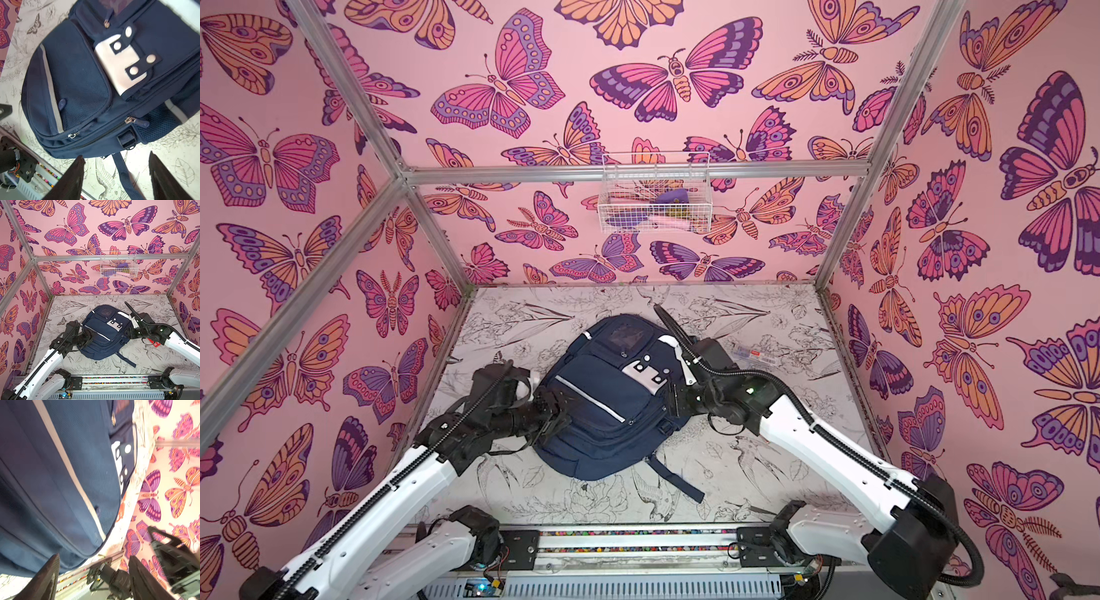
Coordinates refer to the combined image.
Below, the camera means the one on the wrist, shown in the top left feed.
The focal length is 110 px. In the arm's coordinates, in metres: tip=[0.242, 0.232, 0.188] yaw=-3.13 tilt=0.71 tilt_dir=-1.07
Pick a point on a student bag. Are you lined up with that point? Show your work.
Student bag: pixel (132, 78)
Where the gripper would land, going straight down: (137, 139)
Gap right in the picture ≈ -0.002 m
Gap up in the picture ≈ 0.091 m
Picture right, in the arm's axes = (cos(yaw), sin(yaw)) = (cos(-3.13), sin(-3.13)) = (-1.000, -0.012)
Picture up, in the arm's axes = (-sin(yaw), cos(yaw)) = (0.012, -1.000)
Move = gap right * picture right + gap up * picture up = -0.002 * (-1.000, -0.012) + 0.091 * (0.012, -1.000) = (0.003, -0.091) m
Goal = tip + move = (0.242, 0.232) + (0.003, -0.091) = (0.245, 0.141) m
Distance to move = sqrt(0.003^2 + (-0.091)^2) = 0.091 m
Lined up (within 0.02 m)? 0.091 >= 0.02, so no
